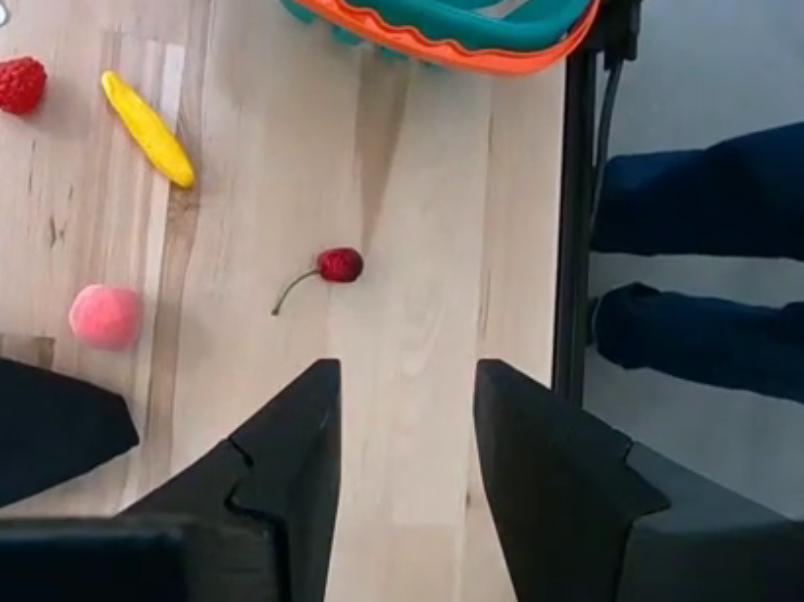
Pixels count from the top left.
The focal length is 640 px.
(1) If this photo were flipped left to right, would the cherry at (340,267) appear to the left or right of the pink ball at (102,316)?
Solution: left
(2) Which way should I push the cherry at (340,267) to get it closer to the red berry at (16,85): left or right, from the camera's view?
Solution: left
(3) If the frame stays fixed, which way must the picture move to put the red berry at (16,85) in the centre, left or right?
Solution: right
